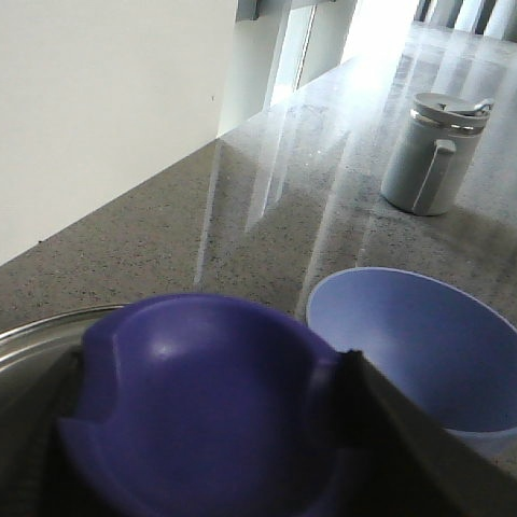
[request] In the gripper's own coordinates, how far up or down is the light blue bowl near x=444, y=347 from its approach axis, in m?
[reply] down 0.148 m
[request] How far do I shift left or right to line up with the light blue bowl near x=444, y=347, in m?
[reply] right 0.176 m
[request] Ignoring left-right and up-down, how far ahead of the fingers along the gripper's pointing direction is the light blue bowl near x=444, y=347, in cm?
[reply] about 24.9 cm
